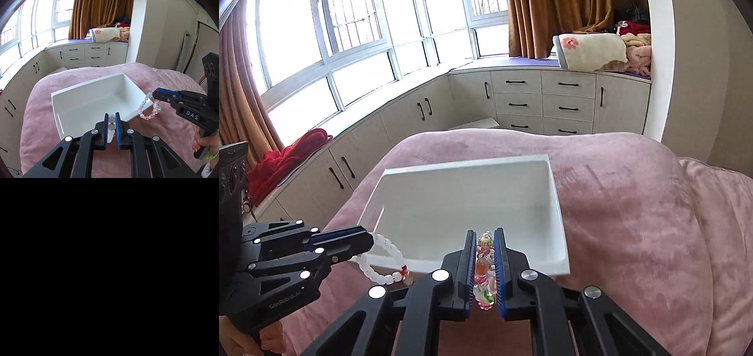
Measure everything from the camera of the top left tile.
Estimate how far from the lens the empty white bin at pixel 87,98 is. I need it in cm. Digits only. 32.4
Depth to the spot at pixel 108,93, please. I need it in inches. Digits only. 14.9
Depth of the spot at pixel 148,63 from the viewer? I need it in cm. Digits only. 118.3
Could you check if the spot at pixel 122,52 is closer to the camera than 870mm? No
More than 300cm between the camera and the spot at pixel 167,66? No
